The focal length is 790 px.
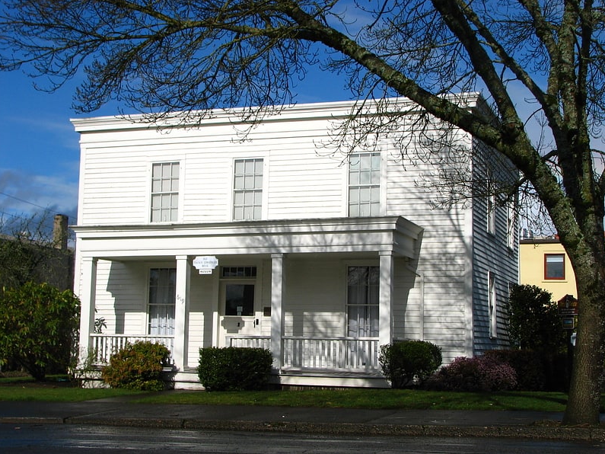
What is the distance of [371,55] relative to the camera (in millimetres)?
12032

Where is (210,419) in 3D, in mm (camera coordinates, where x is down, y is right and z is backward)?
(3311, -1587, -13593)

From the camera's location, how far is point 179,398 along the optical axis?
17202mm

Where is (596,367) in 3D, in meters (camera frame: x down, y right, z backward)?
(2.07, 4.34, -11.65)

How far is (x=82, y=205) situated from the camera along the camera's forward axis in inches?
934

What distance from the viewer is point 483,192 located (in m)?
15.8

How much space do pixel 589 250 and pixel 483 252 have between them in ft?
33.4

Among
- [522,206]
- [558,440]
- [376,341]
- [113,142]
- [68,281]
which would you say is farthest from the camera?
[68,281]

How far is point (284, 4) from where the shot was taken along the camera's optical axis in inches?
447

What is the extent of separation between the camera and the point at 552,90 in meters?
12.6

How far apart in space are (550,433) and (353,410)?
453 centimetres

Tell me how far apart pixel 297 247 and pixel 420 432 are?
8.17 metres

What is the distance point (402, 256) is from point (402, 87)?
8593 millimetres

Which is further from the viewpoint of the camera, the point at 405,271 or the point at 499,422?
the point at 405,271

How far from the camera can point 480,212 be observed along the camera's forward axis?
70.5 ft

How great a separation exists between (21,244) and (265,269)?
1163cm

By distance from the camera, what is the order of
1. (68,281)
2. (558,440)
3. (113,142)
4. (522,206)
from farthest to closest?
1. (68,281)
2. (113,142)
3. (522,206)
4. (558,440)

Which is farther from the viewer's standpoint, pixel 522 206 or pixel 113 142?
pixel 113 142

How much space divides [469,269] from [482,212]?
7.96ft

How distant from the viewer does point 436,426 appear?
1220 centimetres

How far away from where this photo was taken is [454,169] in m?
19.8

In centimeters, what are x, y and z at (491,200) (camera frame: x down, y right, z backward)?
(-79, 568, -2366)

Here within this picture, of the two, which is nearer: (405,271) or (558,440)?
(558,440)
